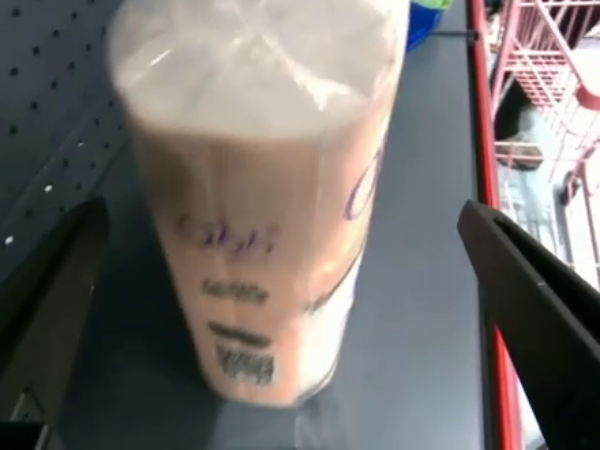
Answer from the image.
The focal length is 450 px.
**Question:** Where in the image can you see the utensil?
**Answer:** The camera can't see the utensil from here.

**Question:** Find a red cart and give the pixel.
**Answer:** (595, 77)

